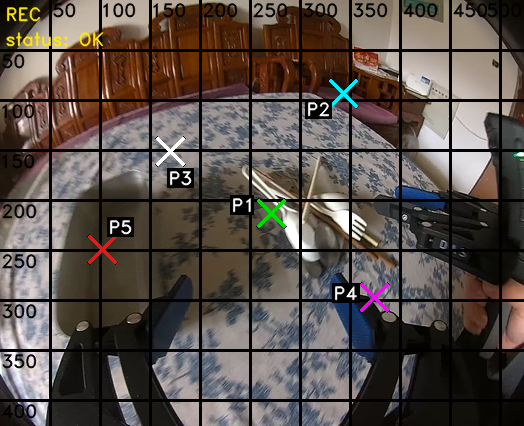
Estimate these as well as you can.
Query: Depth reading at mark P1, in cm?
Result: 25.6 cm.
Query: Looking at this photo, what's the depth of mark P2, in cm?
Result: 105.3 cm.
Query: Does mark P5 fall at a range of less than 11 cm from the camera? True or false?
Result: False.
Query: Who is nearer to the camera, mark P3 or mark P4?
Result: Mark P4.
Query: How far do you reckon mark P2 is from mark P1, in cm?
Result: 128.1 cm.
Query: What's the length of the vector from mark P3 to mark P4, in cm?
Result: 41.1 cm.
